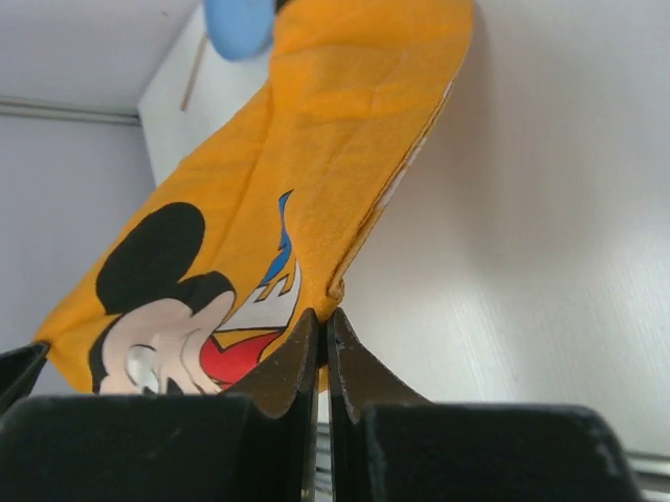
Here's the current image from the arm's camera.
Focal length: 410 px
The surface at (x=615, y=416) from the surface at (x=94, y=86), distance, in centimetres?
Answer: ~100.9 centimetres
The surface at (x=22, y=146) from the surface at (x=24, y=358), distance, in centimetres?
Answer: ~57.0 centimetres
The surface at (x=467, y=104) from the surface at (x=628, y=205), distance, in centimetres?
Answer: ~15.7 centimetres
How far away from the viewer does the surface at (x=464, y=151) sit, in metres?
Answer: ~0.379 metres
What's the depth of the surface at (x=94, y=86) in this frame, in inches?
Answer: ~33.1 inches
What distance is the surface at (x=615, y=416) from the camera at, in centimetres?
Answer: ~32.0 centimetres
